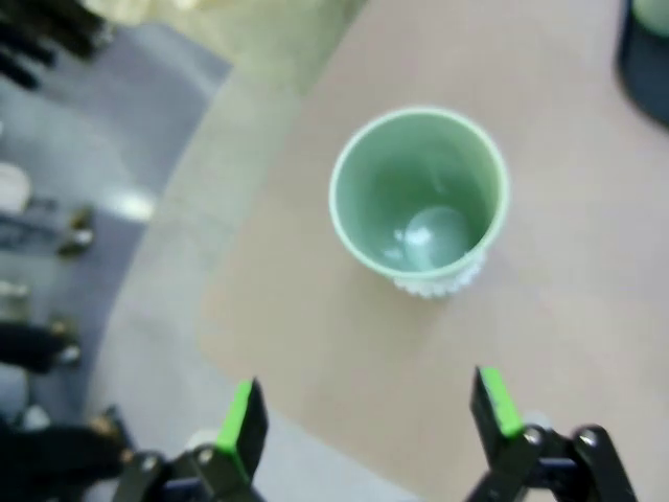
Between the surface at x=60, y=74 and the surface at x=383, y=28, the nearer to the camera turns out to be the surface at x=383, y=28.
The depth of the surface at x=151, y=210 is 1.60 m.
By my estimate, the surface at x=39, y=415 is 1.58 m from the camera.
The surface at x=570, y=424 is at a depth of 0.26 m.
Seen from the camera, the surface at x=141, y=372 lies at a depth of 1.49 m.
The distance between the lens and the surface at x=28, y=157 is 2.19 m.
